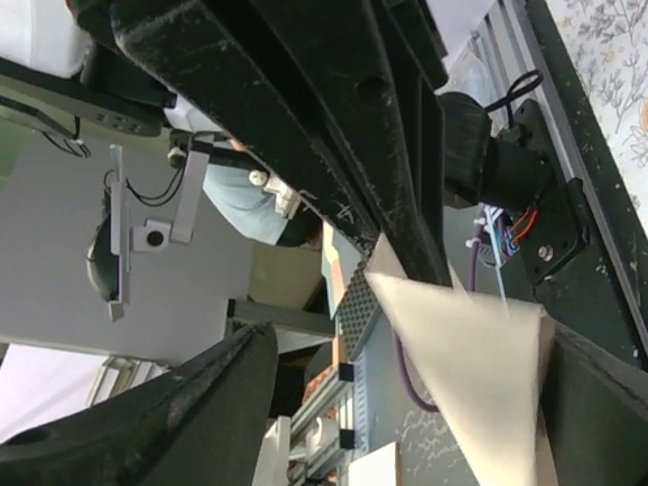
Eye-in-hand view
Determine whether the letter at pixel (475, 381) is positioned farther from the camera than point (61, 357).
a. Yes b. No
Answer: b.
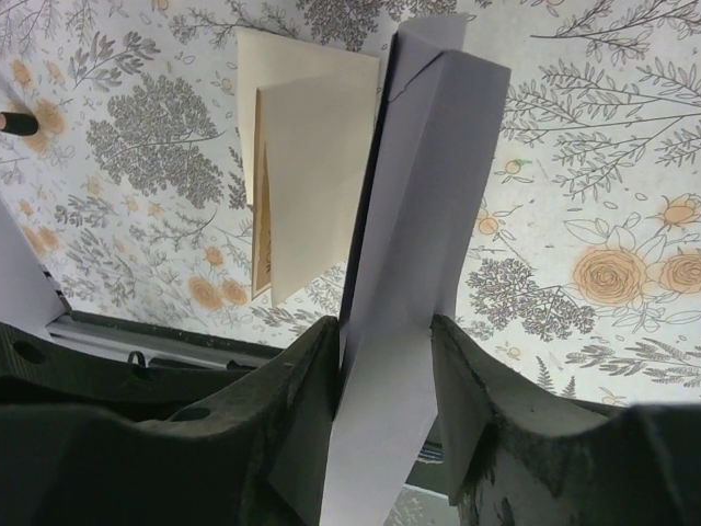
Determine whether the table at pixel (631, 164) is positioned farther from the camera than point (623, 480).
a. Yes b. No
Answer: a.
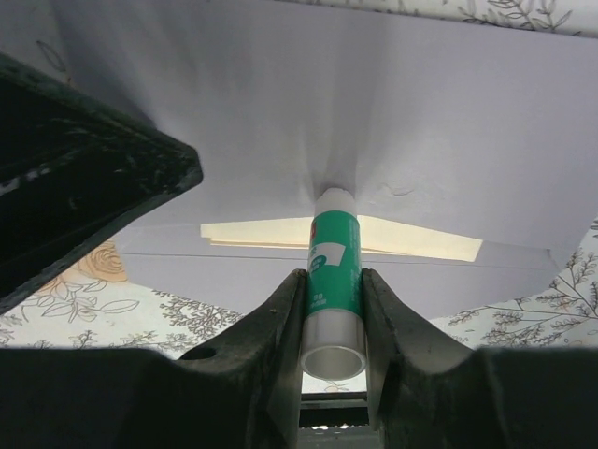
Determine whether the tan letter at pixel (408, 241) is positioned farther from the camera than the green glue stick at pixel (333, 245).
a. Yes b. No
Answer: a.
